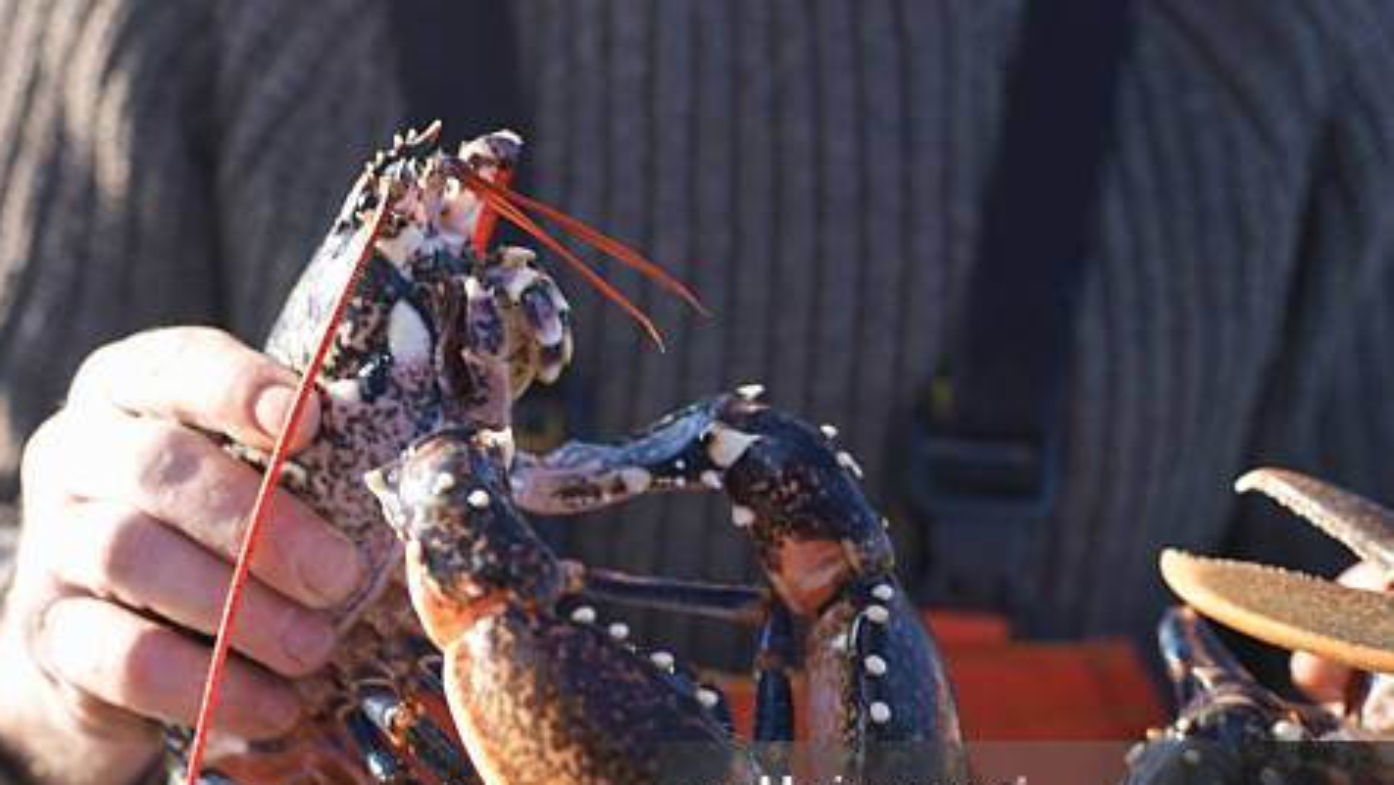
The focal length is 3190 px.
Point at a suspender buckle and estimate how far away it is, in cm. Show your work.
Position in the image: (974, 515)
Endpoints: (971, 436), (980, 607)
Apparent size = sqrt((980 - 971)^2 + (607 - 436)^2) = 171 px
True size ≈ 5.2 cm
Distance from the camera = focal length * true size / apparent size = 3190 * 5.2 / 171 = 97.0 cm
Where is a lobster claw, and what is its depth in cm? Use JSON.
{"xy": [616, 780], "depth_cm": 63.7}
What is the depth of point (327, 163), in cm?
100.3
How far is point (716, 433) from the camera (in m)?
0.709
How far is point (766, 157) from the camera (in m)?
1.022
